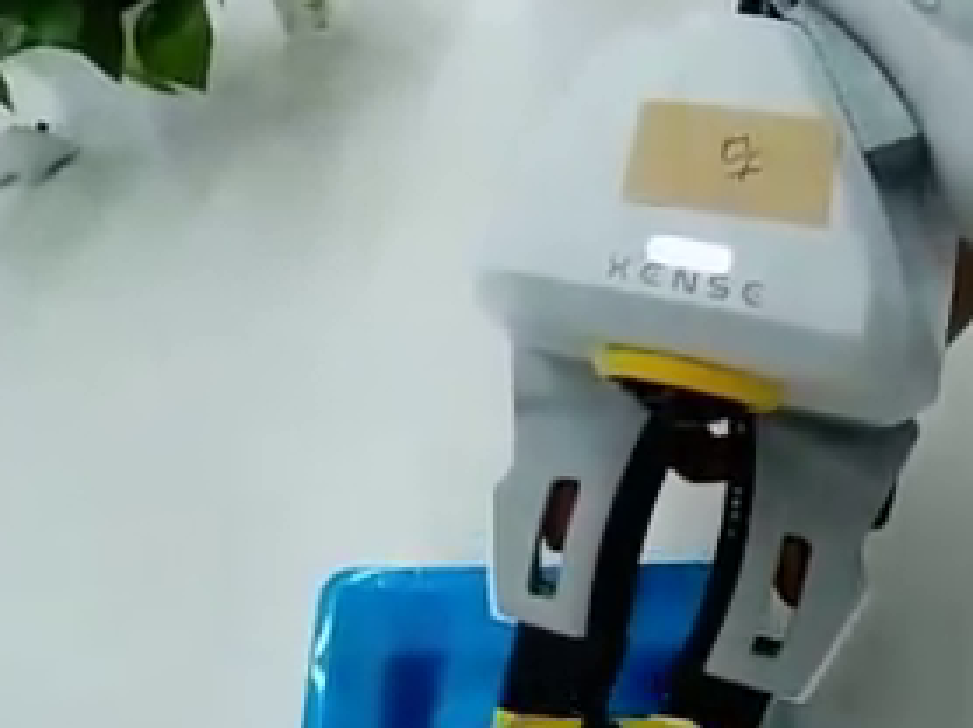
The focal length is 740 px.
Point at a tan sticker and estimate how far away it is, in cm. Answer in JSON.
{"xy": [726, 159], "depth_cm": 8.3}
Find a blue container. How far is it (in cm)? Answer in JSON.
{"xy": [407, 663], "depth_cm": 23.1}
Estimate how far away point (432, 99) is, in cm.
51.7
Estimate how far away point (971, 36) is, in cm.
7.4
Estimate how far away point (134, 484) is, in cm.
28.6
